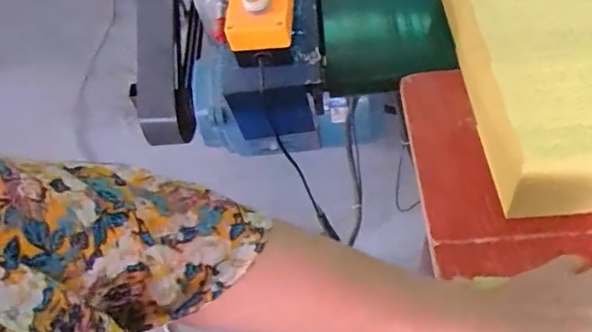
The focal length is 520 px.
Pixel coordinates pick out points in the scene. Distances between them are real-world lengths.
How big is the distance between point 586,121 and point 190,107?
1032 millimetres

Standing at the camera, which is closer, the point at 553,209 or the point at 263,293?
the point at 263,293

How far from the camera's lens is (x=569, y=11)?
19.75 inches

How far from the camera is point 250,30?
58.0 centimetres

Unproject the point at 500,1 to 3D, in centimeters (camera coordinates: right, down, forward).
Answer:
(21.2, -17.1, 51.1)

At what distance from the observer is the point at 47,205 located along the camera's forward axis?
0.269 metres

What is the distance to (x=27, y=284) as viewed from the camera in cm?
24.5

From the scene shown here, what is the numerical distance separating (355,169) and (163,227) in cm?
100.0

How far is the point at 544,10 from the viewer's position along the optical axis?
50.7 cm

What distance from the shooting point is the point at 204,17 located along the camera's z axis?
1.257 m

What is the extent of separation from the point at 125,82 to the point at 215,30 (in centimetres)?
69.2

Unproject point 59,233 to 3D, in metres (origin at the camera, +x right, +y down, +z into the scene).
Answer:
(-0.117, 0.032, 0.273)

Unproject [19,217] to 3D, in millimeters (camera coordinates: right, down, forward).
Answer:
(-129, 23, 258)

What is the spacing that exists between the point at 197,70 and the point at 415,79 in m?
0.791

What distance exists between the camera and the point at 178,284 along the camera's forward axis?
0.341 m

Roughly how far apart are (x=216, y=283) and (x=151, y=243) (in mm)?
45

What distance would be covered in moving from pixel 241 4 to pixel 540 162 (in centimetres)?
36.1

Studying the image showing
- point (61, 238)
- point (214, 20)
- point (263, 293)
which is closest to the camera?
point (61, 238)

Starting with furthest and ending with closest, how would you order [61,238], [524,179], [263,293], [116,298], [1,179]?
[524,179]
[263,293]
[116,298]
[61,238]
[1,179]

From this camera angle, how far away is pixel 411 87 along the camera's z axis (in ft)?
2.037

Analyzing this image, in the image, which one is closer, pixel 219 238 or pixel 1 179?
pixel 1 179

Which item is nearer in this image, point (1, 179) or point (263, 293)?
point (1, 179)

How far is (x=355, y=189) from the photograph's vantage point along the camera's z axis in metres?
1.319
